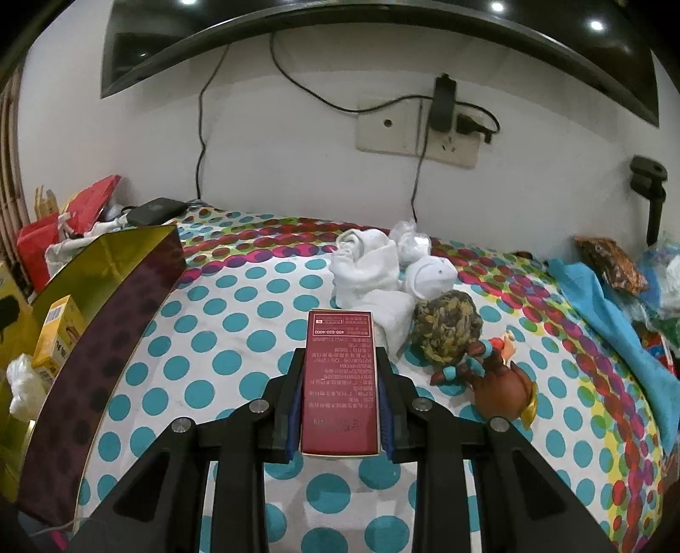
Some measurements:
Q1. Compared with the wall socket at (416,136), is the dotted cloth at (221,336) farther from the camera? Write 1 for yes and 0 for no.
A1. 0

Q2. Compared with the dark red box at (340,382), is the brown hat at (459,336) farther from the camera? Write 1 for yes and 0 for no.
A2. 1

Q3. Compared with pixel (234,436), is pixel (378,334) farther from the camera? Write 1 for yes and 0 for no.
A3. 1

Q4. Compared with pixel (539,200), is pixel (191,189) farther from the camera? Write 1 for yes and 0 for no.
A4. 1

Q5. Compared with pixel (457,106), is pixel (374,390) farther from the camera? Write 1 for yes and 0 for no.
A5. 0

Q6. Measure how far the dark red box at (340,382) and pixel (374,390) are from each other.
A6. 1.3 cm

Q7. Distance between the brown hat at (459,336) and the dotted cloth at (221,336) please
A7. 18.3 cm

Q8. how far is it the wall socket at (416,136) to pixel (378,334)
A8. 27.9 cm

